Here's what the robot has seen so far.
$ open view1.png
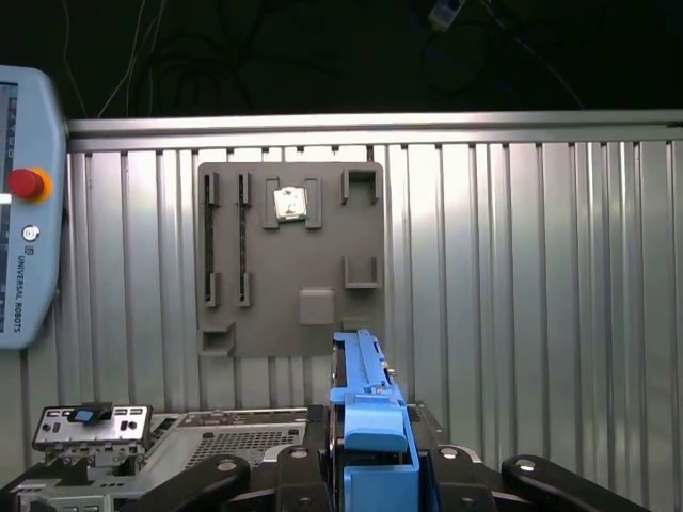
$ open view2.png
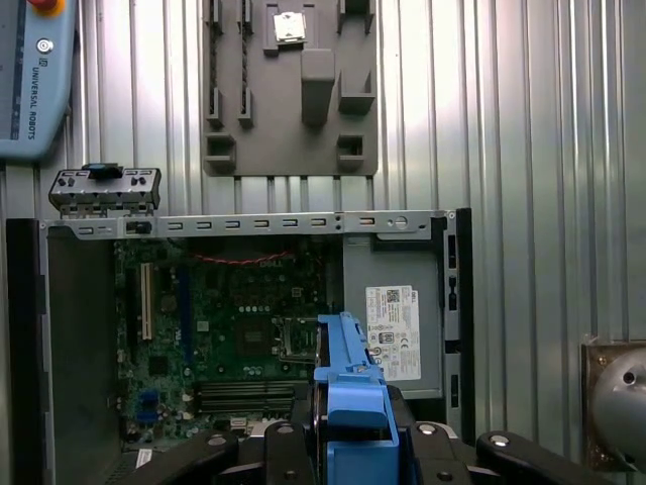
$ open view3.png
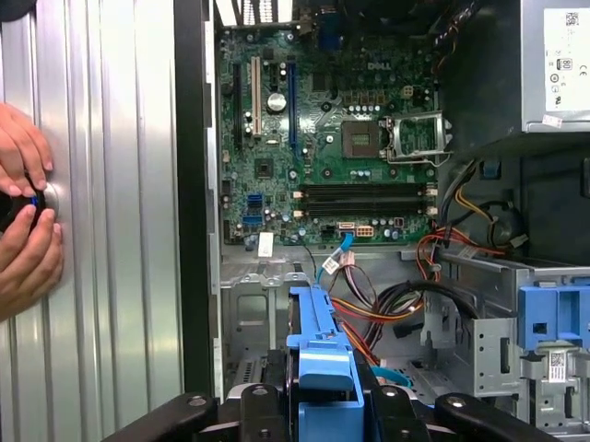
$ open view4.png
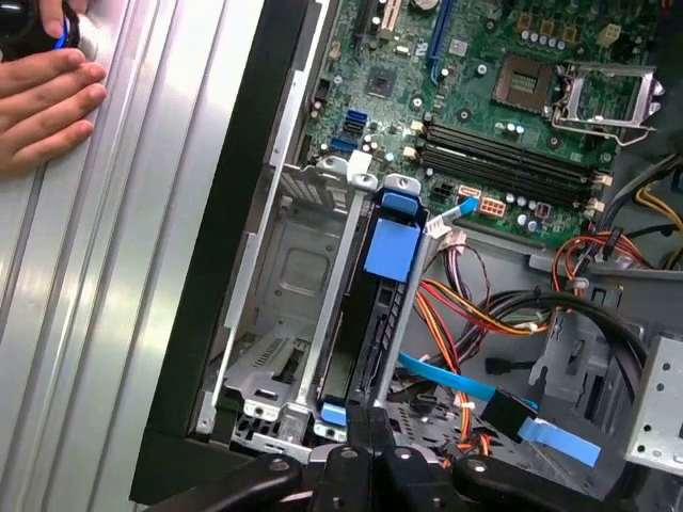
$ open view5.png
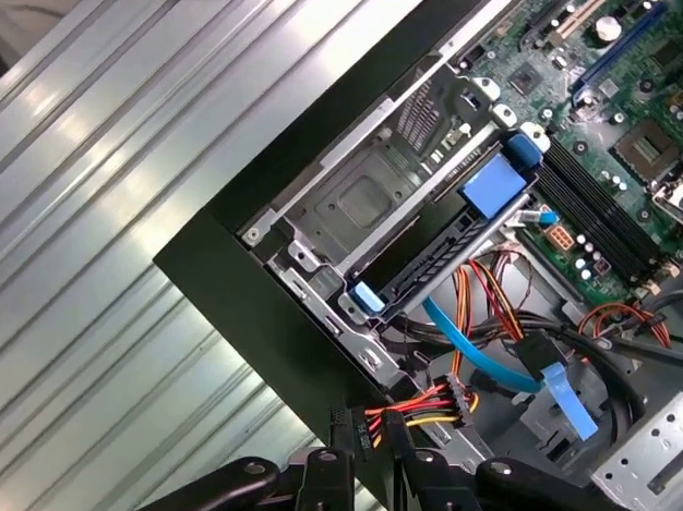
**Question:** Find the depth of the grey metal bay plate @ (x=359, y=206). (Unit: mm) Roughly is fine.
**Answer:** 369 mm

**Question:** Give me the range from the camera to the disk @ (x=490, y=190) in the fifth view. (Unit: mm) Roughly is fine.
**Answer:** 212 mm

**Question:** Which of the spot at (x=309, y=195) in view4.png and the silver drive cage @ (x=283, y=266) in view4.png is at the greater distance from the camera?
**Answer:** the silver drive cage @ (x=283, y=266) in view4.png

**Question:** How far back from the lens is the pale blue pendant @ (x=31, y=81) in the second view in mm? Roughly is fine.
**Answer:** 436 mm

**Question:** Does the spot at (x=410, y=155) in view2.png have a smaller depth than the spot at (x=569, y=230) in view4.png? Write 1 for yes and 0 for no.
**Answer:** 0

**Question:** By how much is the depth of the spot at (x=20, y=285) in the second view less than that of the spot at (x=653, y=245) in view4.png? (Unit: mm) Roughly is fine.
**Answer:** 48 mm

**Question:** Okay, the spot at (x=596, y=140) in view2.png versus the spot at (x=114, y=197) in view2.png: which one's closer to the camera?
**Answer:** the spot at (x=114, y=197) in view2.png

